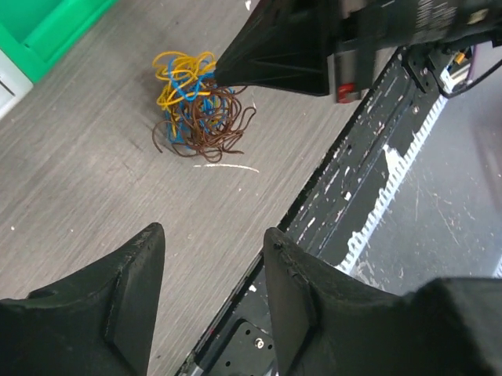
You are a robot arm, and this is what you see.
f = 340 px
- The green bin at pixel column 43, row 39 — how far ahead of the fingertips along the approach axis? No need to be exact.
- about 0.15 metres
- Give me the side offset to the green bin, measured from the fingertips. No need to be exact.
- left by 0.12 metres
